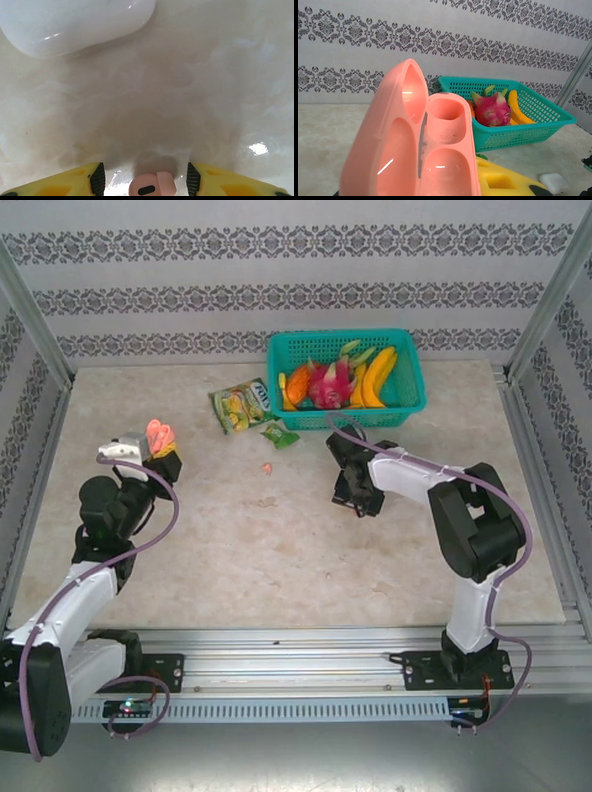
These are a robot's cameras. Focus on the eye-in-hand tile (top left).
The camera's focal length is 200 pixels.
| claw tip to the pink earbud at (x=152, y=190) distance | 0.9 cm |
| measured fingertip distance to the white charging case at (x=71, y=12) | 7.5 cm |
